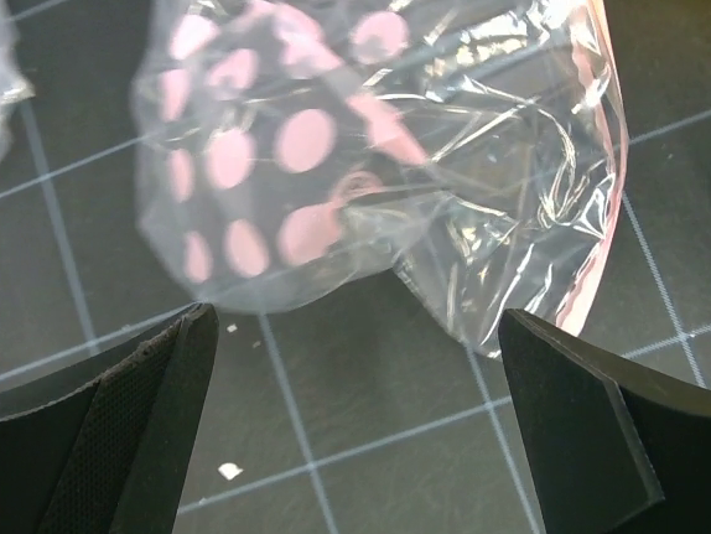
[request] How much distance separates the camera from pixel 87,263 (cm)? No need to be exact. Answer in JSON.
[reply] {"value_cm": 30}
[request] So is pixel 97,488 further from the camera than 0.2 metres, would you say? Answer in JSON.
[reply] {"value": false}
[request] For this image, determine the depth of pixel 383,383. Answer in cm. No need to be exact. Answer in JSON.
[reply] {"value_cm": 27}
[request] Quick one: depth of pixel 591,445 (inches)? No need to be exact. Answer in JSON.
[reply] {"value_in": 4}
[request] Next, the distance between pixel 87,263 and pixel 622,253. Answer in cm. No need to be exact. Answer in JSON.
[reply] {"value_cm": 31}
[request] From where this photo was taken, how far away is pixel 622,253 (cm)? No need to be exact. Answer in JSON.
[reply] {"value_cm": 26}
